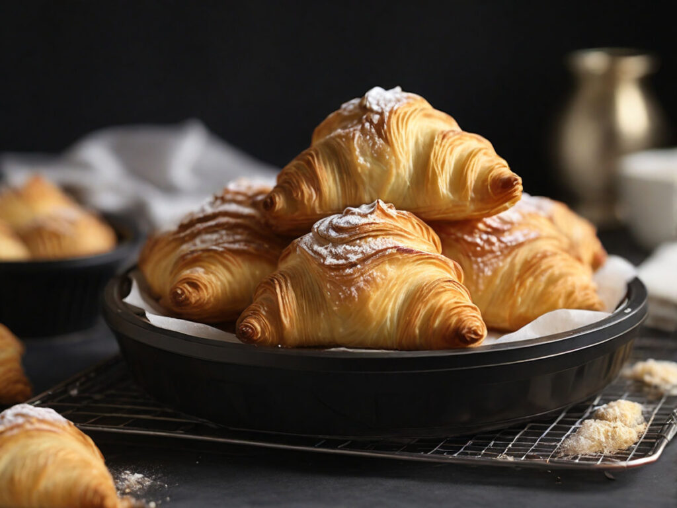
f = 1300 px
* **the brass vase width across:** 9.2 cm
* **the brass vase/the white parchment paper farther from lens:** the brass vase
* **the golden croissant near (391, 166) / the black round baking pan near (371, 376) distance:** 10.9 cm
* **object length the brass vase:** 15.0 cm
